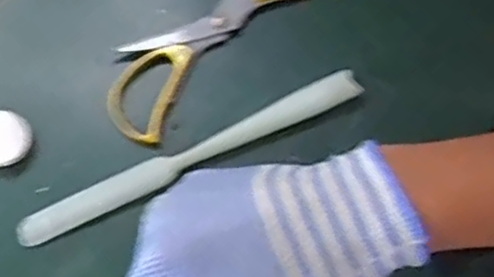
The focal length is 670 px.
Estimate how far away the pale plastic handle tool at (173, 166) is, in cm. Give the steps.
Edge pixels: (18, 238), (355, 81)
Actual size across the line of sight ≈ 24.6 cm
Apparent size = √((355 - 18)² + (238 - 81)²) = 372 px
Depth = focal length · actual size / apparent size = 670 · 24.6 / 372 = 44.3 cm
